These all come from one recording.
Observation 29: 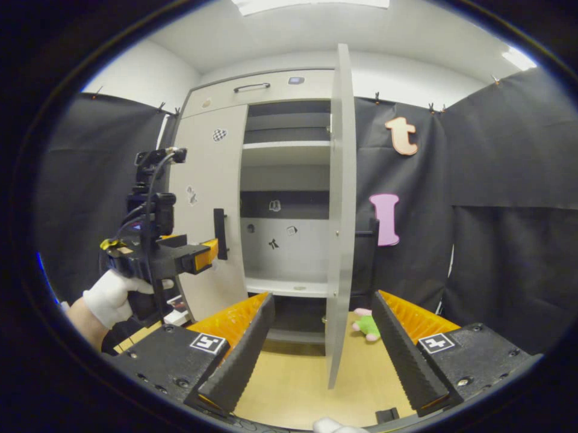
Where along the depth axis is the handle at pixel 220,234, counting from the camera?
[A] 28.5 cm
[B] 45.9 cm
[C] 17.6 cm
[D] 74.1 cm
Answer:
B
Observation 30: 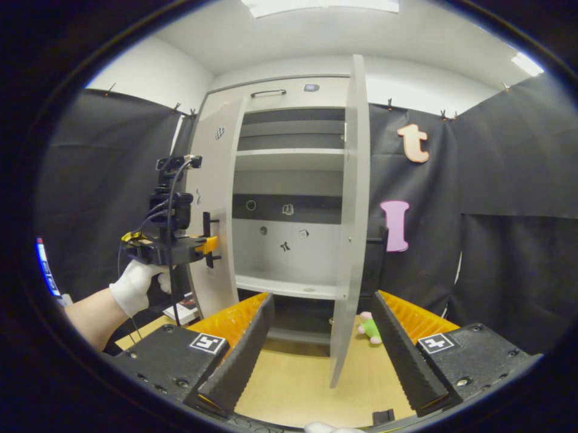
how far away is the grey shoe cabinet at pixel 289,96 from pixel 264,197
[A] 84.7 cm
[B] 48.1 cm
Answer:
B
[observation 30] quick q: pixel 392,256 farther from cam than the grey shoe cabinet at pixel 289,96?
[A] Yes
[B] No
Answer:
A
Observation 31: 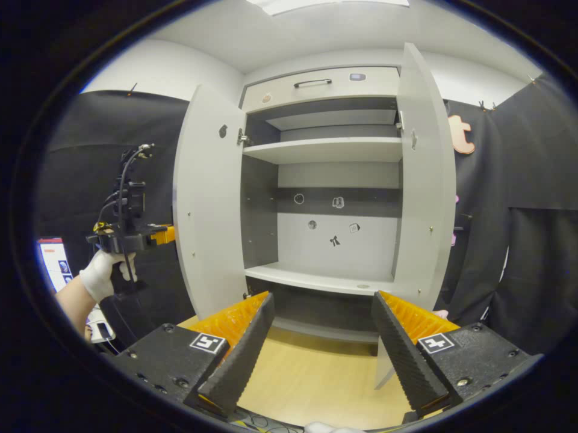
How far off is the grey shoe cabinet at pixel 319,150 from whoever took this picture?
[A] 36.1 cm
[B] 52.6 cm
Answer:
B
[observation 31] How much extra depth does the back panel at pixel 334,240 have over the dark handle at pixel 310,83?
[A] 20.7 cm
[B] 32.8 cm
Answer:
B
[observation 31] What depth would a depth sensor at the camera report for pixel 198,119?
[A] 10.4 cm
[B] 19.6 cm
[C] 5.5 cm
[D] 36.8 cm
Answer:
D
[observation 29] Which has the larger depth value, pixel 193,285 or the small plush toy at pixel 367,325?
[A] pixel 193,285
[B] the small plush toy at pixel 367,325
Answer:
B
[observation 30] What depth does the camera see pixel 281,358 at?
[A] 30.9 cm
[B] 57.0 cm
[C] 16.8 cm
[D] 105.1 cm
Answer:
B
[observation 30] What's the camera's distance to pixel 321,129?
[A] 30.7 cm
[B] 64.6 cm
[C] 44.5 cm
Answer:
B
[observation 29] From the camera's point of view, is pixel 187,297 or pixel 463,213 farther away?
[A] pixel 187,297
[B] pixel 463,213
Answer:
B
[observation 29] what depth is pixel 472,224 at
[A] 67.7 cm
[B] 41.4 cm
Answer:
A
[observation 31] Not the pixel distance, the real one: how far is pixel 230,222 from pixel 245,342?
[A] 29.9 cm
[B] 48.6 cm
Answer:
B
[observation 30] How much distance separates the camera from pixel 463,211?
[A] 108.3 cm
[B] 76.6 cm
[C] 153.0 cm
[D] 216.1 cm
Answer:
B
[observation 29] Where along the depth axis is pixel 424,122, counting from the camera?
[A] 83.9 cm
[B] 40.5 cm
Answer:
A
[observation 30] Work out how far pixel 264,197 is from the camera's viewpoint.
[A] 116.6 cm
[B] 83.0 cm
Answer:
B
